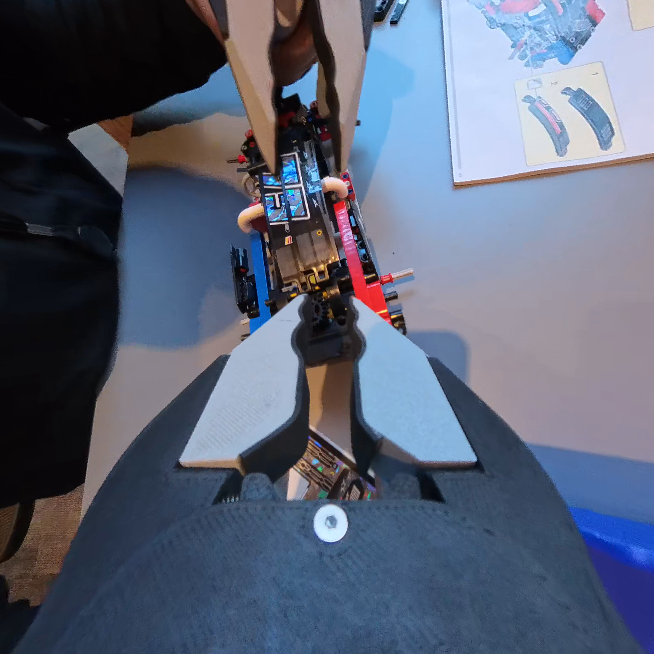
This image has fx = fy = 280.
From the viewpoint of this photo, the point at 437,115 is 0.244 m away.
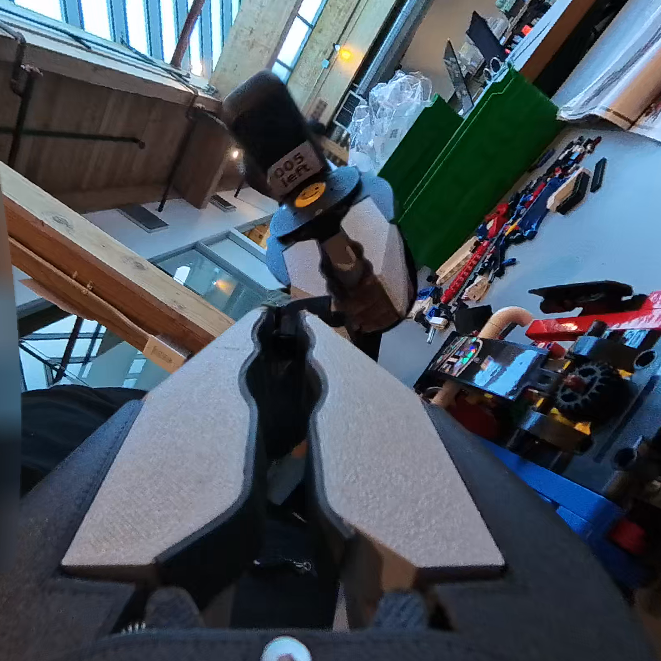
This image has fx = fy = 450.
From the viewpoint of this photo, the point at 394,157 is 0.943 m away.
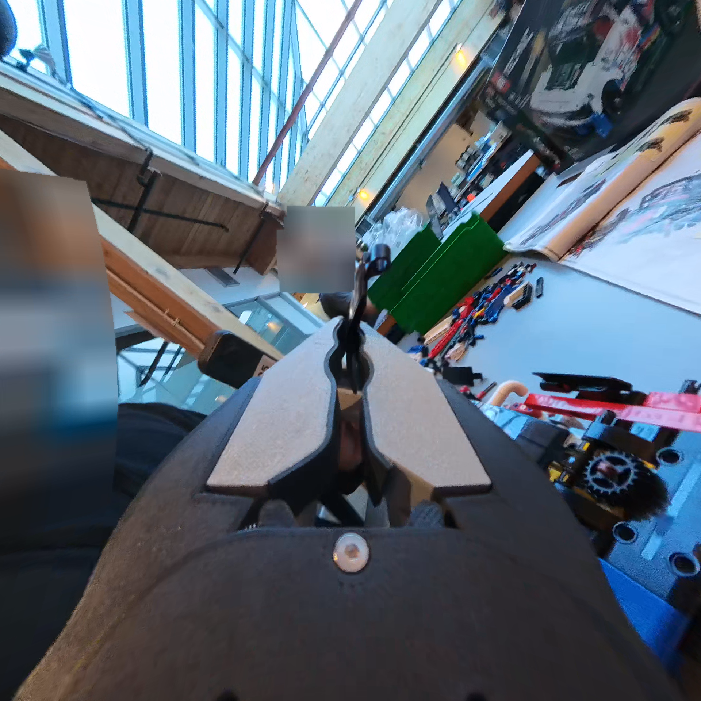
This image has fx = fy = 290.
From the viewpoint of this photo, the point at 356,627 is 0.042 m away.
